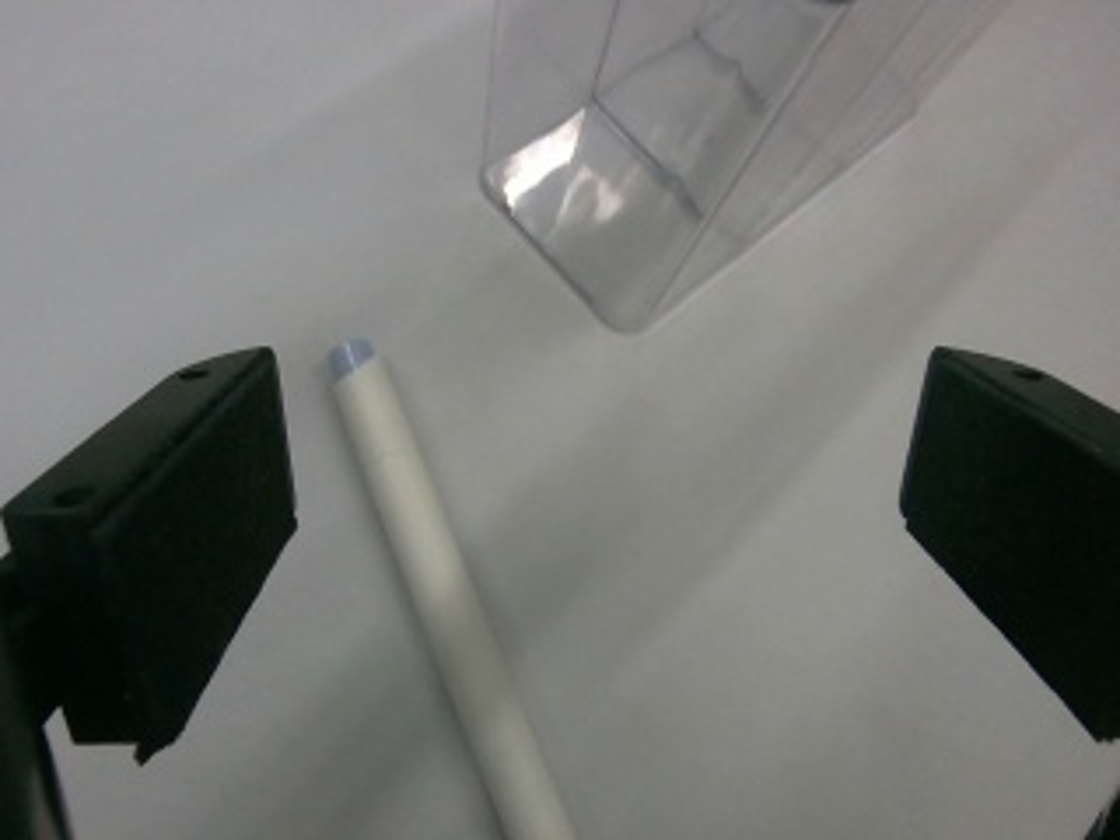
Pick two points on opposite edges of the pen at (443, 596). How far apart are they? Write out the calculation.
Actual size: about 1.3 cm
Edge pixels: (414, 609), (472, 585)
Apparent size = sqrt((472 - 414)^2 + (609 - 585)^2) = 63 px
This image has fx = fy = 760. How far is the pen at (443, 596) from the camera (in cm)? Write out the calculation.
Distance from the camera = focal length * actual size / apparent size = 760 * 1.3 / 63 = 15.7 cm
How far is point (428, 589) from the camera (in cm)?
15.7
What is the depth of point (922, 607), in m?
0.178
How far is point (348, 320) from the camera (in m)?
0.184
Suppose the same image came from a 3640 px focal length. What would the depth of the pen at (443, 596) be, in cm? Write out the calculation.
Distance from the camera = focal length * actual size / apparent size = 3640 * 1.3 / 63 = 75.1 cm
